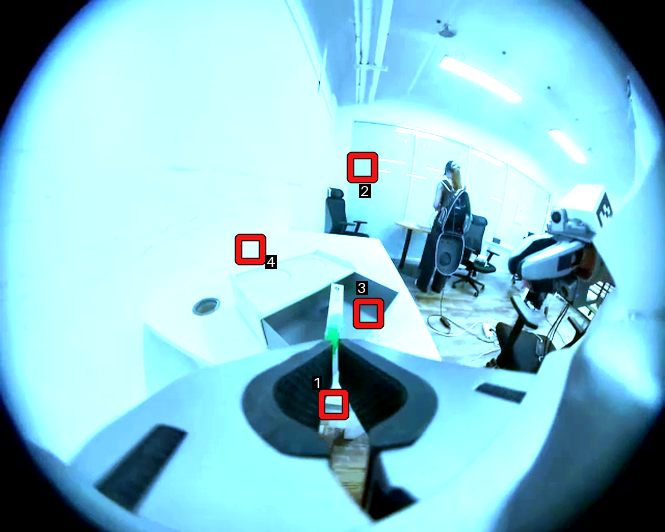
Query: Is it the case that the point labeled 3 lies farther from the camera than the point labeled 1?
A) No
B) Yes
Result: B
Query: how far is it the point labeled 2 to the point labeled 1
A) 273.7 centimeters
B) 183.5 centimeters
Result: A
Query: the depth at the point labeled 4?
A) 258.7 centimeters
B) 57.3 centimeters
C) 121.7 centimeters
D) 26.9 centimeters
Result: B
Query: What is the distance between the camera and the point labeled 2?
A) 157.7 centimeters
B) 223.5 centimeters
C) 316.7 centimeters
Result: B
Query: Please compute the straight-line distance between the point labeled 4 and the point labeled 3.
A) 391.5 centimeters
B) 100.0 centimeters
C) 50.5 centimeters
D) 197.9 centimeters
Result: C
